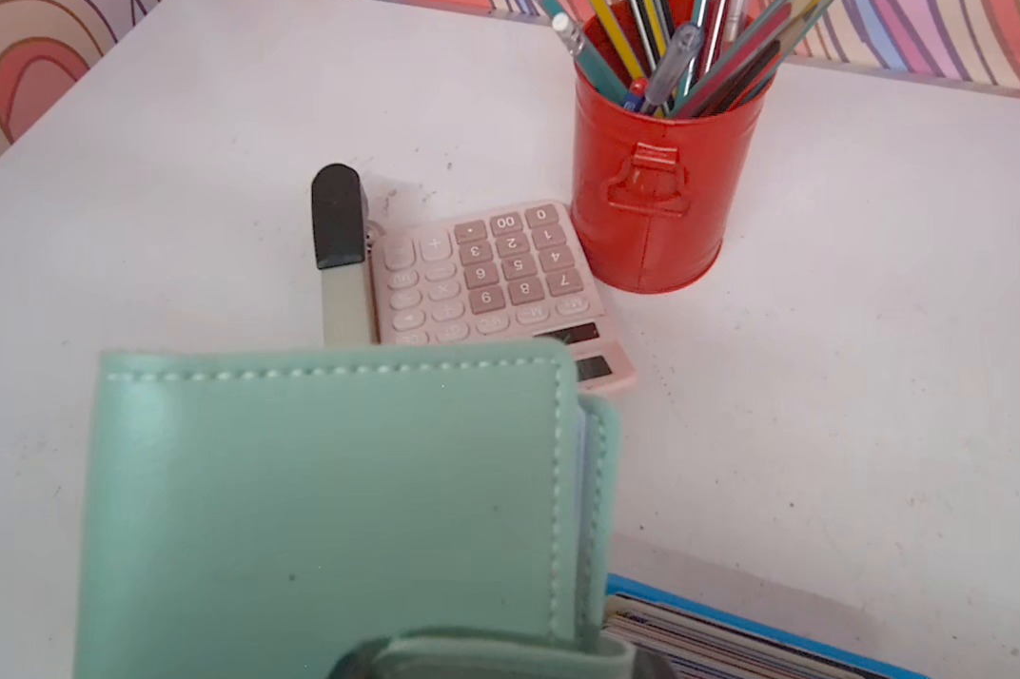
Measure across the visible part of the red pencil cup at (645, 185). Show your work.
Physical size ≈ 8.1 cm
Edge pixels: (574, 178), (734, 194)
Apparent size = √((734 − 574)² + (194 − 178)²) = 161 px
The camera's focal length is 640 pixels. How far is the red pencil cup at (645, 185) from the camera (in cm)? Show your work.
Distance = focal length × physical size ÷ apparent size = 640 × 8.1 ÷ 161 = 32.2 cm
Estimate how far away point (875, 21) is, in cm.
46.7
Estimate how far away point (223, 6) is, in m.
0.57
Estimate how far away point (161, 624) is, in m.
0.08
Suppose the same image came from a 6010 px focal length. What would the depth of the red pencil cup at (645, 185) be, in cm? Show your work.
Distance = focal length × physical size ÷ apparent size = 6010 × 8.1 ÷ 161 = 302.4 cm
